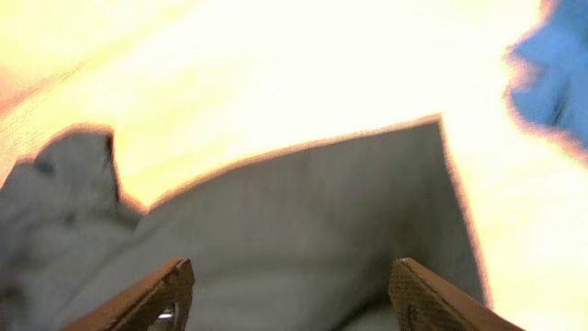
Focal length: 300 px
1. Relative to the gripper, is the blue garment seen at (x=552, y=104) on the left side? Answer in JSON.
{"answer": false}
2. If the blue garment seen at (x=552, y=104) were picked up and set down at the dark garment seen at (x=292, y=230), which way would it have moved across the image: left or right? Answer in JSON.
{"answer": "left"}
3. As seen in the frame, should the blue garment seen at (x=552, y=104) be carried up or down to reach the dark garment seen at (x=292, y=230)? Answer in JSON.
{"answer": "down"}
